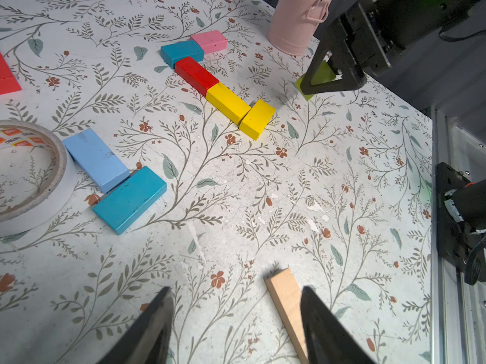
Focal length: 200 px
(1) wrist camera vertical offset from the gripper axis to the tan block at <287, 302>
A rough figure will do.
Solution: 9 cm down
(2) Which way should I jog the tool to line it up with the tan block at <287, 302>, left or right?
Solution: right
(3) What's the approach distance from the fingertips to the tan block at <287, 302>? A rough figure will do.
Solution: 6 cm
